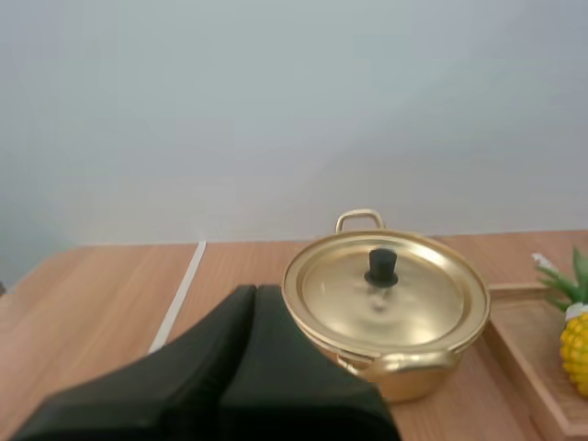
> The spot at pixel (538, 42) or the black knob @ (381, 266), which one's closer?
The black knob @ (381, 266) is the nearer one.
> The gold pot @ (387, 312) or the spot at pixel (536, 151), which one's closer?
The gold pot @ (387, 312) is the nearer one.
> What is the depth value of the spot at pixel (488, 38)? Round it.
About 40 cm.
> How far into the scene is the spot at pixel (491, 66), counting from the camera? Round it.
Roughly 41 cm from the viewpoint.
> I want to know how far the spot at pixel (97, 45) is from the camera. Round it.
The depth is 40 cm.
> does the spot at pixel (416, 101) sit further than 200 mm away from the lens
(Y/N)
Y
